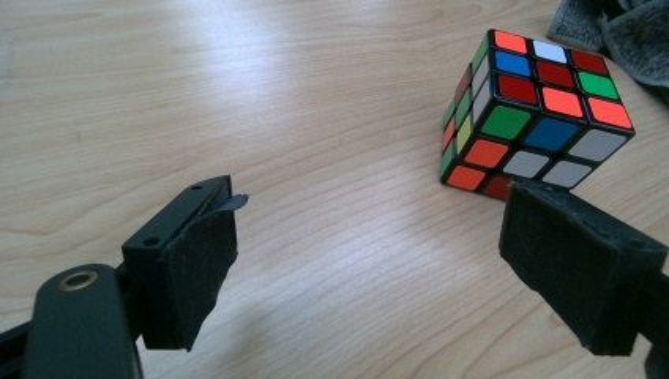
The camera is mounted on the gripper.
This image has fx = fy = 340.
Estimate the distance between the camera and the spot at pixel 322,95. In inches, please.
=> About 8.1 inches
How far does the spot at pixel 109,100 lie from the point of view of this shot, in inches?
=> About 7.1 inches
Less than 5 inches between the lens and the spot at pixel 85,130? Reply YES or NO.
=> NO
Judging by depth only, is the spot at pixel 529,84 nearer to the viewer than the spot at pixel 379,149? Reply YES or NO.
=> YES
